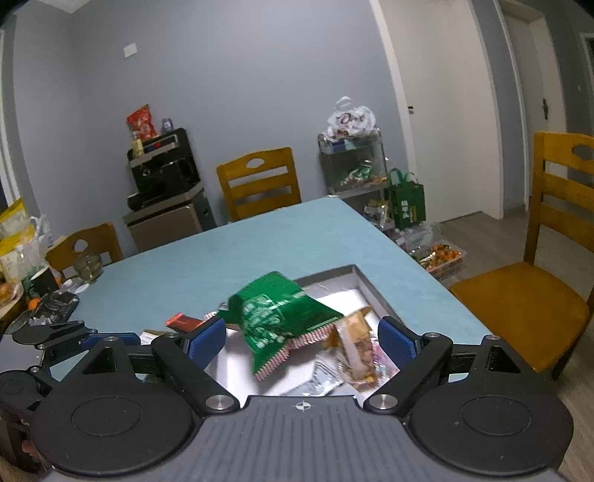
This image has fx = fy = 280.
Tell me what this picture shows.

A robot gripper with blue pads reaches toward a shallow box of packaged items, including a shiny green packet, on a light blue table in a room with wooden chairs.

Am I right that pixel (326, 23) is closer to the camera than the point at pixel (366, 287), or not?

No

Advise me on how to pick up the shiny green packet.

Grip it gently by a crimped edge so that the packet doesn't burst and its contents aren't crushed.

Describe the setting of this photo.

It is an indoor room with grey walls, wooden chairs and a table with a light blue top.

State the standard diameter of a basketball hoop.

A standard basketball hoop has an inside diameter of 18 inches, or about 46 centimetres.

